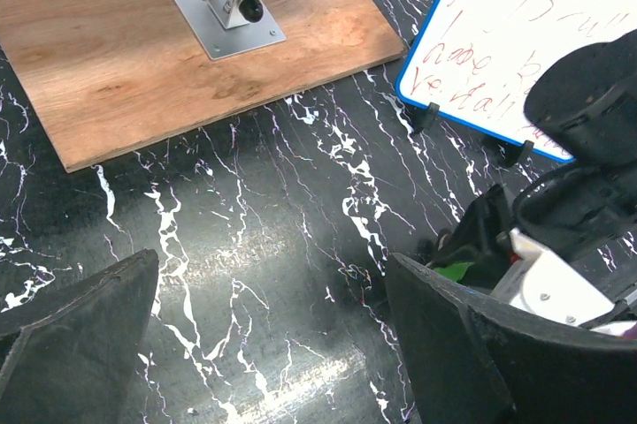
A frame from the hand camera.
Which side, right or left, should the arm veer to deliberately nudge the whiteboard at x=489, y=43?
right
If the image is split into two equal columns numbered 0 and 1 from the left, which holds the whiteboard at x=489, y=43, column 0 or column 1?
column 1
